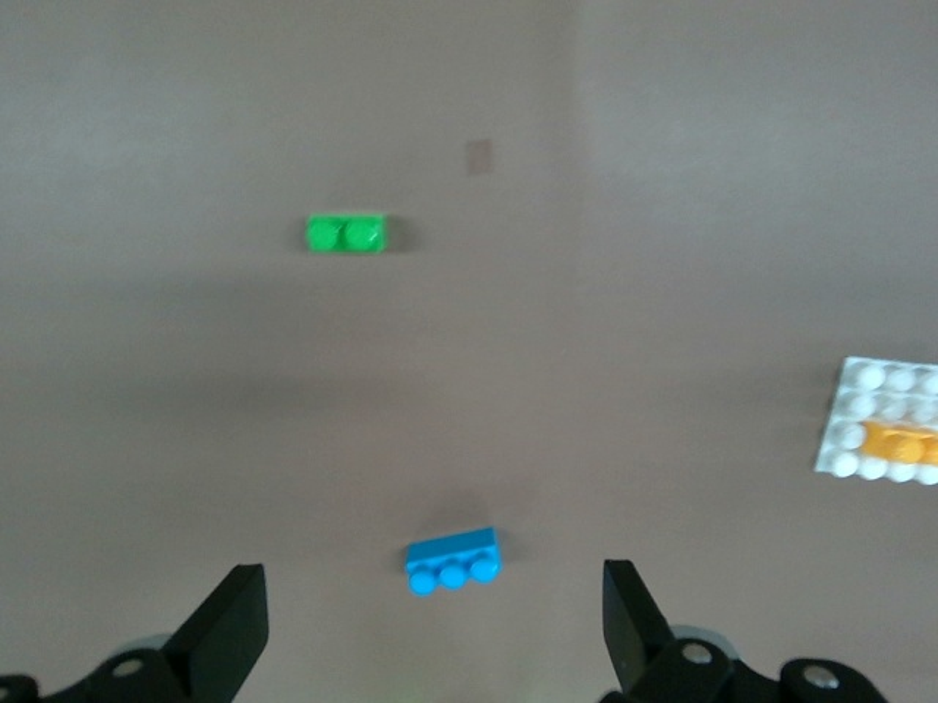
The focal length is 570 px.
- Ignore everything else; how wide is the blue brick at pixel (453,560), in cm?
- Somewhere near 5.5 cm.
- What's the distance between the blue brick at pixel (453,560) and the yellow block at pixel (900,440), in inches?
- Close to 17.8 in.
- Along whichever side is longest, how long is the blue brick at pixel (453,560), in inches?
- Around 3.9 in long.
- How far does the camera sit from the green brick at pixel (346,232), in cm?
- Close to 48.2 cm.
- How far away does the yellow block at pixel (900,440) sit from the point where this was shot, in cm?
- 54.3 cm or so.
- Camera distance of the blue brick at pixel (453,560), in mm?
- It's about 578 mm away.
